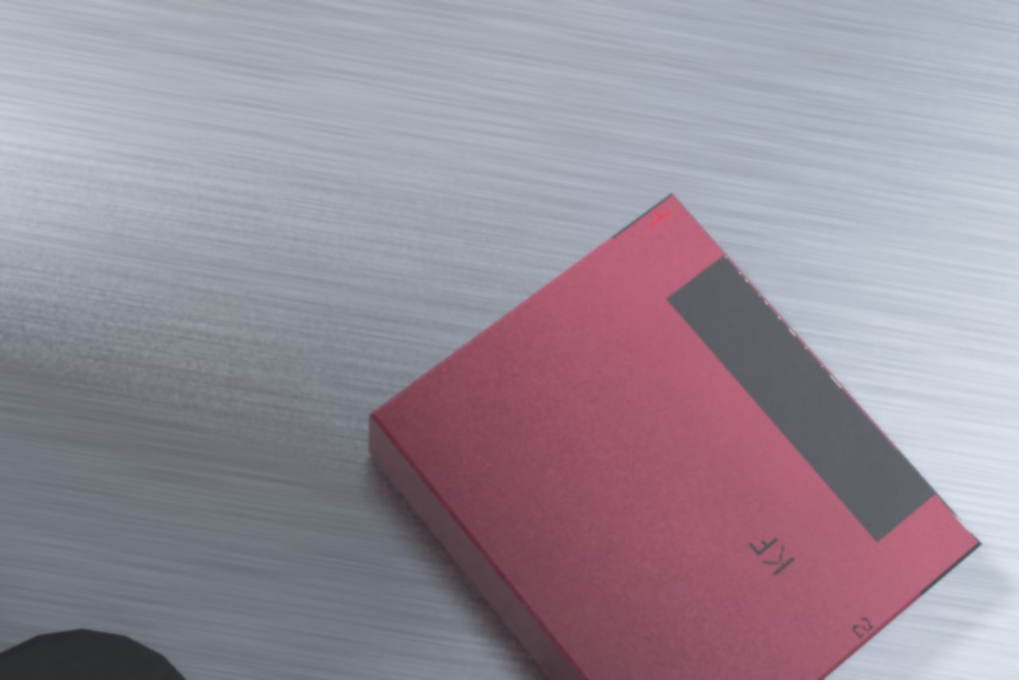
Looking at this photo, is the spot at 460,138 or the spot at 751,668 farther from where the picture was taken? The spot at 460,138
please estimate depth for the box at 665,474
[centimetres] 32.6 cm
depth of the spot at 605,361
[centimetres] 33.2 cm
